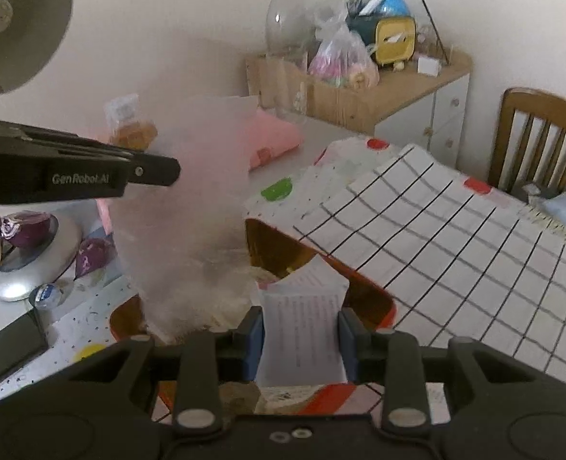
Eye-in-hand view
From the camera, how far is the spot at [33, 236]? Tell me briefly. From the lens, the spot at [33, 236] is about 40.4cm away.
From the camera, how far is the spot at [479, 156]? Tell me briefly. From the lens, the spot at [479, 156] is about 107.1cm away.
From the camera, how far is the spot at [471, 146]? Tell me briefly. From the lens, the spot at [471, 146] is about 107.5cm away.
